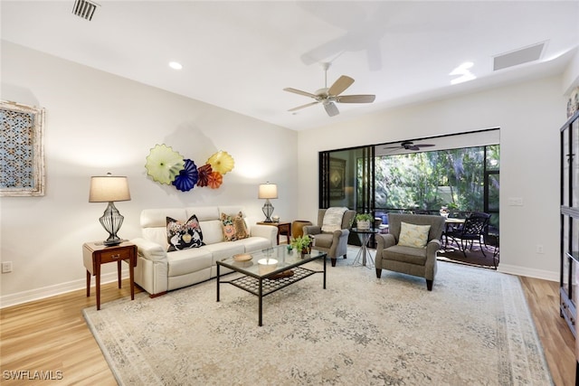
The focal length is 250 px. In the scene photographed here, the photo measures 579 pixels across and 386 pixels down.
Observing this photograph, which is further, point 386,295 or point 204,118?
point 204,118

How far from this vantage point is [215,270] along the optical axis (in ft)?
11.0

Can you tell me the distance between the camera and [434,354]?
1847 mm

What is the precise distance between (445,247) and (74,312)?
6.44 metres

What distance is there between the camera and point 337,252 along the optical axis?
13.1 ft

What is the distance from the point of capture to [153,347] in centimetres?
193

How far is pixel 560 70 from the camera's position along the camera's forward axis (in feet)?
10.8

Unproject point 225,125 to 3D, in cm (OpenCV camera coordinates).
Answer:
(-122, -130, 473)

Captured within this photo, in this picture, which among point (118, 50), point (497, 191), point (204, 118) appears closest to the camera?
point (118, 50)

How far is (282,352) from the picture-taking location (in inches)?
73.6

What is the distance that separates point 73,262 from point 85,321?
1084mm

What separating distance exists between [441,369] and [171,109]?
4.47m

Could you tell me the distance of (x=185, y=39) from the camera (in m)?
2.61

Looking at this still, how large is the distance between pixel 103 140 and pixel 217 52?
1.93 metres

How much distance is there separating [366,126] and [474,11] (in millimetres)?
3021

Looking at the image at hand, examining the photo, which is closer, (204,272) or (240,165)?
(204,272)

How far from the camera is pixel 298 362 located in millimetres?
1766

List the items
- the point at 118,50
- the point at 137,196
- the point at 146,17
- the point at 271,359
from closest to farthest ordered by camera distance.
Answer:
the point at 271,359
the point at 146,17
the point at 118,50
the point at 137,196

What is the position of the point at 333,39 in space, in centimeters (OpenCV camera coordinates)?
(46, -161, 259)

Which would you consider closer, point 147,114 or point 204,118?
point 147,114

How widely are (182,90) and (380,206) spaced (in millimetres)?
6032

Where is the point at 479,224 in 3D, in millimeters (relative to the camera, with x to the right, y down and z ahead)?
(3731, 623, 4867)

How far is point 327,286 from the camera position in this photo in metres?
3.16
